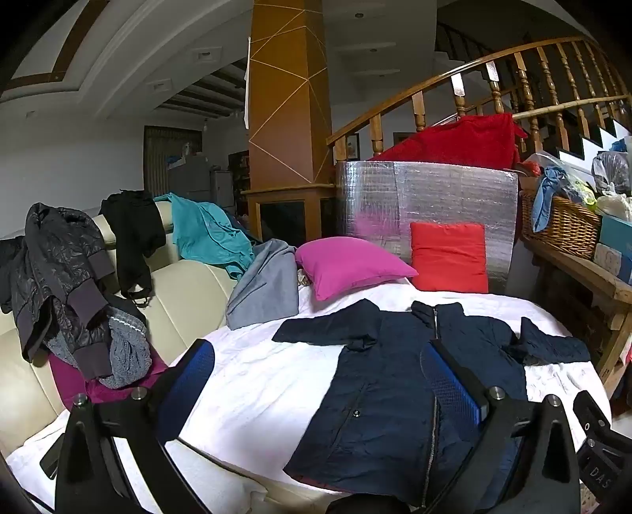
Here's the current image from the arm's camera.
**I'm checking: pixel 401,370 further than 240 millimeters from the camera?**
Yes.

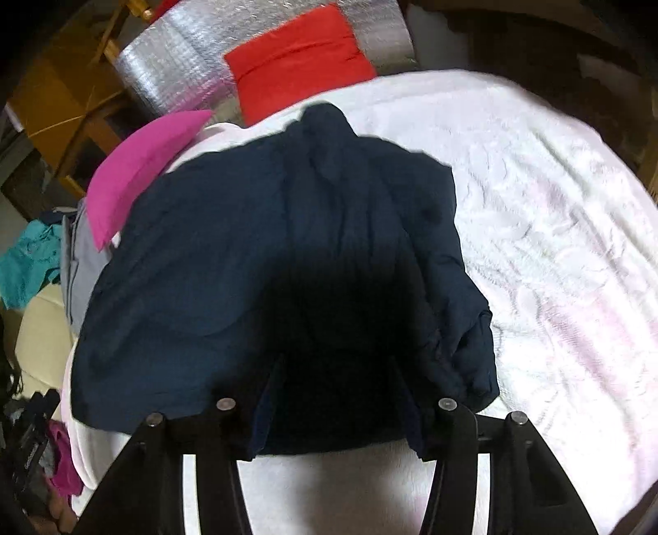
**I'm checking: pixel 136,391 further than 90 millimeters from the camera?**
Yes.

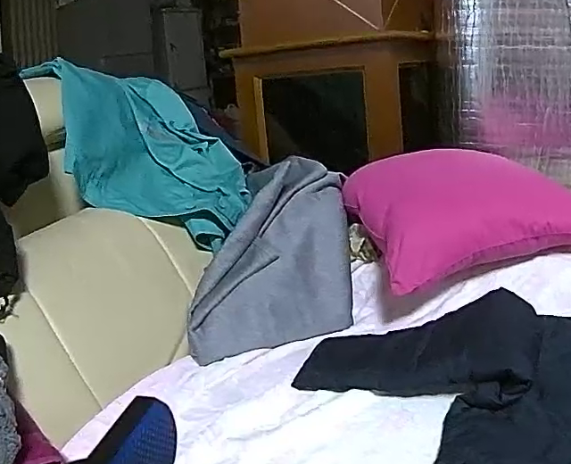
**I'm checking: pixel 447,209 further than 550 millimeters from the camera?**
Yes.

